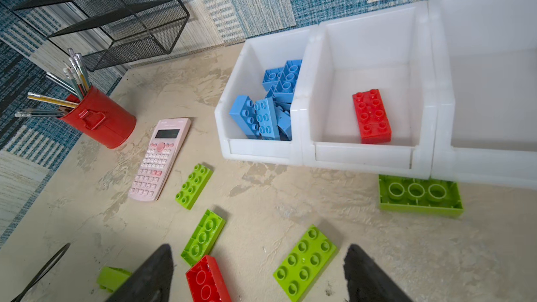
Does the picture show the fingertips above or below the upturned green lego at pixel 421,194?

below

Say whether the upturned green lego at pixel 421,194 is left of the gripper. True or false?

false

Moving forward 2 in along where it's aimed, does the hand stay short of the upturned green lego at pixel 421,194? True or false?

true

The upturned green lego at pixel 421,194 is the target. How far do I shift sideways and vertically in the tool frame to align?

right: 6.3 in, down: 2.2 in

